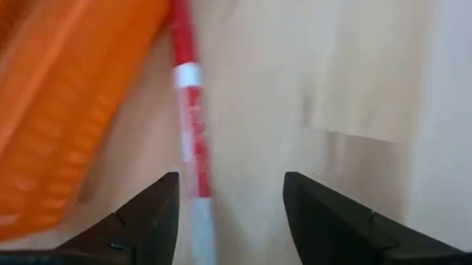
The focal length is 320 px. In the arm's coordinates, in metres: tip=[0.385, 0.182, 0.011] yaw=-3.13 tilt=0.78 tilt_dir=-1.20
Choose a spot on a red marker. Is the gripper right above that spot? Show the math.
Red marker: at (188, 166)
Going straight down, the gripper lands at: (246, 197)
Offset right in the picture ≈ -0.022 m
Offset up in the picture ≈ 0.012 m
Picture right, in the arm's axes = (cos(yaw), sin(yaw)) = (cos(-3.13), sin(-3.13)) = (-1.000, -0.012)
Picture up, in the arm's axes = (-sin(yaw), cos(yaw)) = (0.012, -1.000)
Move = offset right * picture right + offset up * picture up = -0.022 * (-1.000, -0.012) + 0.012 * (0.012, -1.000) = (0.022, -0.012) m
Target = tip + move = (0.385, 0.182) + (0.022, -0.012) = (0.407, 0.170) m
Length of the move = sqrt(0.022^2 + (-0.012)^2) = 0.025 m
Lined up (within 0.02 m)? 0.025 >= 0.02, so no
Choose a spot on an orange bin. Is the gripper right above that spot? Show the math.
Orange bin: at (19, 101)
Going straight down, the gripper lands at: (246, 197)
Offset right in the picture ≈ -0.057 m
Offset up in the picture ≈ 0.022 m
Picture right, in the arm's axes = (cos(yaw), sin(yaw)) = (cos(-3.13), sin(-3.13)) = (-1.000, -0.012)
Picture up, in the arm's axes = (-sin(yaw), cos(yaw)) = (0.012, -1.000)
Move = offset right * picture right + offset up * picture up = -0.057 * (-1.000, -0.012) + 0.022 * (0.012, -1.000) = (0.057, -0.021) m
Target = tip + move = (0.385, 0.182) + (0.057, -0.021) = (0.442, 0.161) m
Length of the move = sqrt(0.057^2 + (-0.021)^2) = 0.061 m
Lined up (within 0.02 m)? 0.061 >= 0.02, so no
